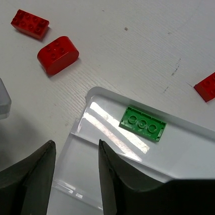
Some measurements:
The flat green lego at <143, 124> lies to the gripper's right.
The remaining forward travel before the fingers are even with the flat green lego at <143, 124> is 11 cm.
